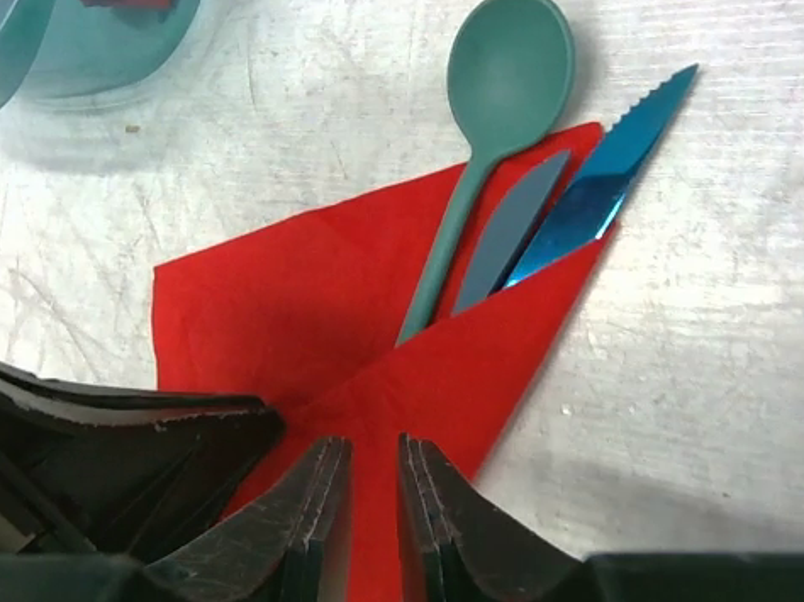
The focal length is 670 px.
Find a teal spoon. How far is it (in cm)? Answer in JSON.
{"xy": [511, 55], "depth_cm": 19.4}
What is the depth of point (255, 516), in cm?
9.5
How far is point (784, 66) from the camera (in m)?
0.165
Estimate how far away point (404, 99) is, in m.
0.228
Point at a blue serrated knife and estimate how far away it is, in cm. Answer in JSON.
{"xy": [594, 195], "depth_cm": 18.8}
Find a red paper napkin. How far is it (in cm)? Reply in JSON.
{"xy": [285, 314], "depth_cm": 25.6}
